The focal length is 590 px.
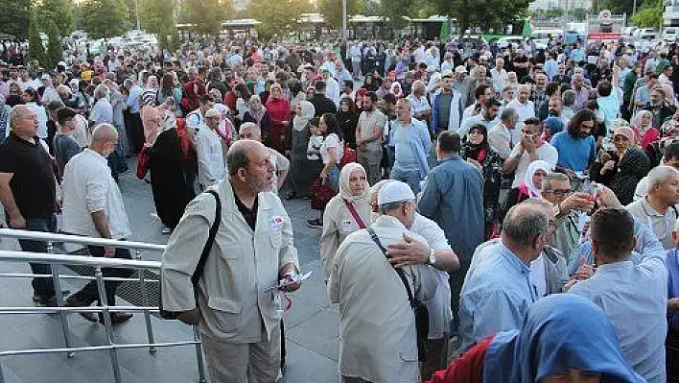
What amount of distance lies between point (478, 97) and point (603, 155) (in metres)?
3.92

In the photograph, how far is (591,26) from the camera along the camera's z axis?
30.9 m

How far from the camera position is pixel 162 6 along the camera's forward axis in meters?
35.3

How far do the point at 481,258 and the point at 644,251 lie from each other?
108 cm

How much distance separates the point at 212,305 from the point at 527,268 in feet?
5.79

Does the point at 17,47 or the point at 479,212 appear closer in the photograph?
the point at 479,212

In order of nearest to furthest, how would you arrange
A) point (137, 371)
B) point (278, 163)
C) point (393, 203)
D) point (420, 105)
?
point (393, 203) → point (137, 371) → point (278, 163) → point (420, 105)

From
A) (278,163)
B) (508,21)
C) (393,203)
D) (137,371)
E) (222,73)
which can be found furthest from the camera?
(508,21)

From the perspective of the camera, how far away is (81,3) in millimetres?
43250

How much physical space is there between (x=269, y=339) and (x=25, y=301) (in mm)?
3415

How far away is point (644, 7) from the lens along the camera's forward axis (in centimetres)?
5975

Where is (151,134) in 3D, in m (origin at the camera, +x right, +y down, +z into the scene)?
(-2.49, -0.75, 7.82)

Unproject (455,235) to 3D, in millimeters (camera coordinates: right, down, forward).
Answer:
(1014, 387, 5191)

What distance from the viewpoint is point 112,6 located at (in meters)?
38.5

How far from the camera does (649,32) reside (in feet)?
143

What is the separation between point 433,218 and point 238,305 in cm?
240

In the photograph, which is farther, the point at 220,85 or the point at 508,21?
the point at 508,21

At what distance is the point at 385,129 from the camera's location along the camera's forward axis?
9.07 meters

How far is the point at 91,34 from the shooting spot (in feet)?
129

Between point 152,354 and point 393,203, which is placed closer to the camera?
point 393,203

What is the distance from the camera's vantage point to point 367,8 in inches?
2160

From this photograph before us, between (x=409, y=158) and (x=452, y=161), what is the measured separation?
2242 millimetres

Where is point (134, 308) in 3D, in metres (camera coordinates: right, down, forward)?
(-1.42, 0.81, 4.10)
